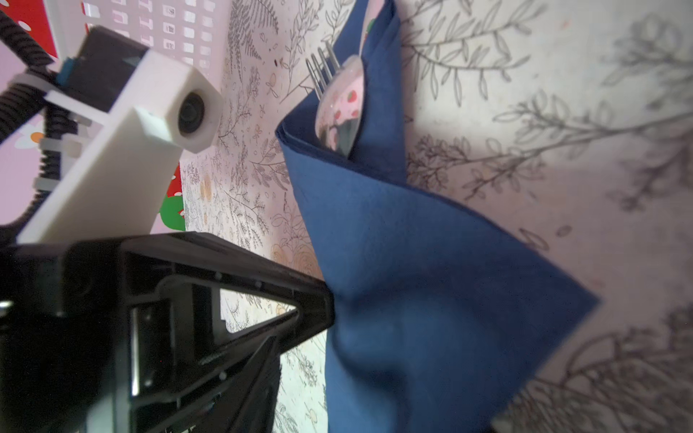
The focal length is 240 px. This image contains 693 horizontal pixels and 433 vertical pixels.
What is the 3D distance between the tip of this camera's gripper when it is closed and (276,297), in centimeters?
3.2

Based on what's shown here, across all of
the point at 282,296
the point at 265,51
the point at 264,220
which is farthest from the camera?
the point at 264,220

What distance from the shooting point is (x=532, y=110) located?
62mm

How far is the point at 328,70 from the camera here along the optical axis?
0.118 metres

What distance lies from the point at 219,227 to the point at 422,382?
0.987 feet

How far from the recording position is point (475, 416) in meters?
0.075

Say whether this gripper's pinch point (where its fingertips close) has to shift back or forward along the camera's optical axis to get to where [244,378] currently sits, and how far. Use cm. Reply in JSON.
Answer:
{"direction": "back", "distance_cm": 2.4}

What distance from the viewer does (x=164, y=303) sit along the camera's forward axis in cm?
9.0

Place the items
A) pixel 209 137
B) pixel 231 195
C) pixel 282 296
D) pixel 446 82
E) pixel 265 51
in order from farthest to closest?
pixel 231 195 → pixel 265 51 → pixel 209 137 → pixel 282 296 → pixel 446 82

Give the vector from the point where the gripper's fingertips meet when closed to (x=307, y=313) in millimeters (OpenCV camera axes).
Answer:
(-14, -9, 10)

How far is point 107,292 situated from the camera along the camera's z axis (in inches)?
3.20

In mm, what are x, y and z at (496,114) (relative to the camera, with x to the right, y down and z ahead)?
(43, -25, 68)

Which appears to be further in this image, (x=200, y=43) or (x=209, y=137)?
(x=200, y=43)

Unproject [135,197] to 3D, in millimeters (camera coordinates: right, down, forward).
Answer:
(-91, -6, 107)

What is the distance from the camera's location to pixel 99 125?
0.094 meters

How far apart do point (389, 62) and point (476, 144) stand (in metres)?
0.042

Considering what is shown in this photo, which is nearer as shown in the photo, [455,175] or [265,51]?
[455,175]

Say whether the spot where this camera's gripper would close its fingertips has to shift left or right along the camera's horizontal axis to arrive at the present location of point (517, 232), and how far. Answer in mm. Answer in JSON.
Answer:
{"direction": "right", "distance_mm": 49}

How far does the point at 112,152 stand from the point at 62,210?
24 mm

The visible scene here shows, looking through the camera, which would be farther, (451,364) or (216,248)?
(216,248)

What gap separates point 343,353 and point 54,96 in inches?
5.83

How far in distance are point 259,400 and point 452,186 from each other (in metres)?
0.086

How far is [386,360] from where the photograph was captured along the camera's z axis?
0.095 m

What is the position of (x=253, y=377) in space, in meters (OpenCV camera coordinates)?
(-0.026, 0.046, 0.071)

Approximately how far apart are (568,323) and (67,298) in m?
0.135

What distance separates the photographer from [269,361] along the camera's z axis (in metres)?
0.081

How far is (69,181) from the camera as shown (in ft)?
0.276
